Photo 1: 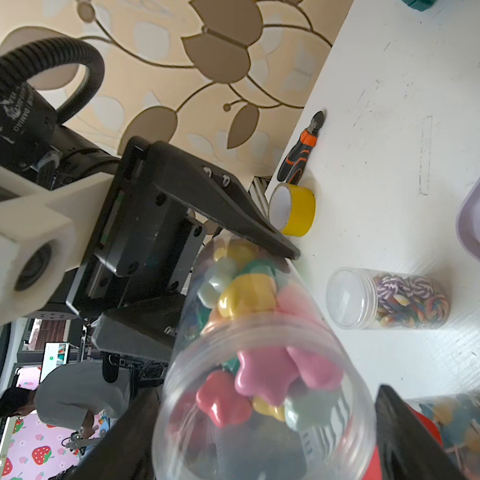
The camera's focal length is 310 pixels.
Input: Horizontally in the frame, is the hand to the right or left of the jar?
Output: Left.
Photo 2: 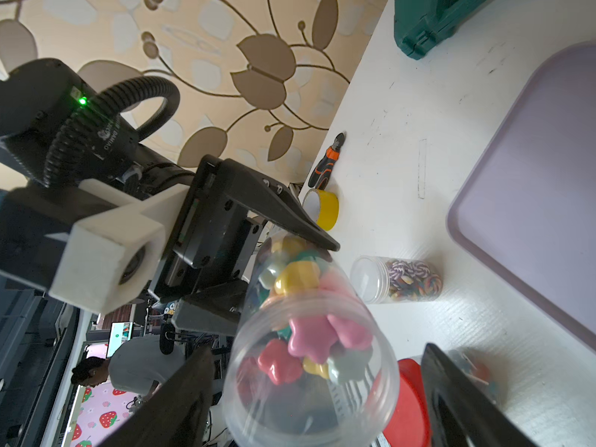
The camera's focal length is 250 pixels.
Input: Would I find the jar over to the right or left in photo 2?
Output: Right.
